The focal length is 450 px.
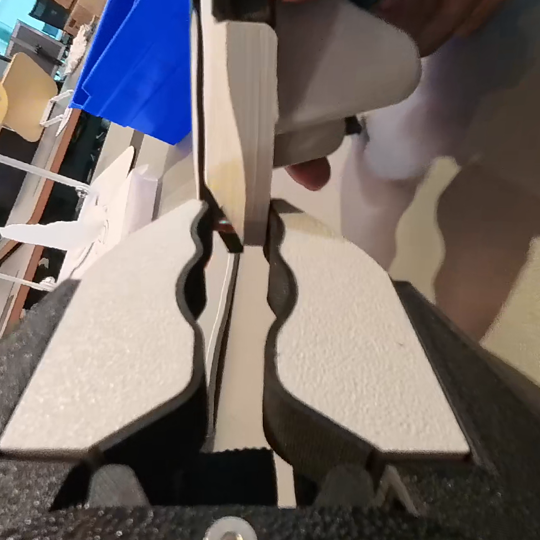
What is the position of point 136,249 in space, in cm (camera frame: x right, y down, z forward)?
(-3.1, -0.5, 10.1)

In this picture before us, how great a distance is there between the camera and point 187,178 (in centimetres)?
37.6

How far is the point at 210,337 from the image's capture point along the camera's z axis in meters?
0.265

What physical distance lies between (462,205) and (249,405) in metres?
0.133

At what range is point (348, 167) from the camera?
0.739ft

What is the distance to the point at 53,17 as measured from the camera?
253.9 centimetres

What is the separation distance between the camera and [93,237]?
0.476 metres

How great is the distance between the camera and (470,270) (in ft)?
0.526

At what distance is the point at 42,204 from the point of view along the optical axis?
64.85 inches

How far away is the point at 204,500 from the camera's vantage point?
20.2 cm

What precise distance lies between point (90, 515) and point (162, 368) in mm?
25

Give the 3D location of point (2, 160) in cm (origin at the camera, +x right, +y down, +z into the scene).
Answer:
(-34.9, -14.3, 54.5)

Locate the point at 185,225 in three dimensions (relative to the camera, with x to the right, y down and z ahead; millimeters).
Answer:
(-22, -11, 110)

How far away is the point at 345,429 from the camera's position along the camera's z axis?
68mm
